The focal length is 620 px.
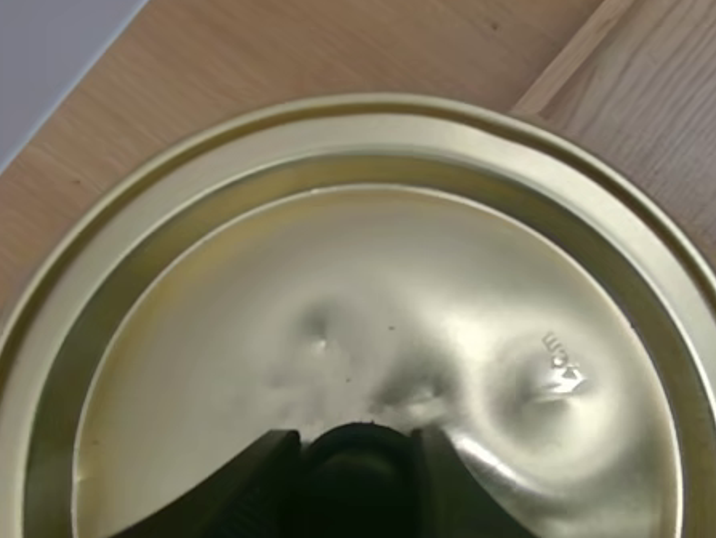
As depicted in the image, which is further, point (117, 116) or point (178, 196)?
point (117, 116)

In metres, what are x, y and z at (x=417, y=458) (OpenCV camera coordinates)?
(0.011, 0.035, 0.113)

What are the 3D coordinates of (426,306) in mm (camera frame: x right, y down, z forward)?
(16, 9, 145)

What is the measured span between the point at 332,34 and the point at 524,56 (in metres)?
0.074

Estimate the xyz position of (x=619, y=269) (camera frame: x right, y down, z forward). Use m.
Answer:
(0.059, 0.000, 0.136)

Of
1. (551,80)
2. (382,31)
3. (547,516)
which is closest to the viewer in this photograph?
(547,516)

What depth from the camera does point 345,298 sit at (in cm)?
14.8

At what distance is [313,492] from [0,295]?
0.192 m

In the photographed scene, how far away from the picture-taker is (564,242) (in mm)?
141

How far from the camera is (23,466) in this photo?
0.470ft

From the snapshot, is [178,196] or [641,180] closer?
[178,196]

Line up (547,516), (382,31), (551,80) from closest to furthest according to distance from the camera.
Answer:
(547,516) < (551,80) < (382,31)

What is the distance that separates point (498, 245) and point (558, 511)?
0.063m

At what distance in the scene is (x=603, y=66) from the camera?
0.218 m

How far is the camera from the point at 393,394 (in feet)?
0.473

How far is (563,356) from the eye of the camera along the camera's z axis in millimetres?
139

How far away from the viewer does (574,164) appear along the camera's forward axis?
0.136m

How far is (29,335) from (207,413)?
0.140 feet

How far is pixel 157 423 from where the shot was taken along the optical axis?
0.151m

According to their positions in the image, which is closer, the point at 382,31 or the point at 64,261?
the point at 64,261

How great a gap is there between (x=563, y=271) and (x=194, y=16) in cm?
18.9

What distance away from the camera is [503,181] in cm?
14.0
